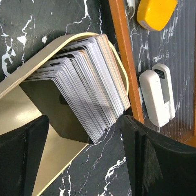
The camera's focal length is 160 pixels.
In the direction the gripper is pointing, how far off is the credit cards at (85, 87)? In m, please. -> 0.015 m.
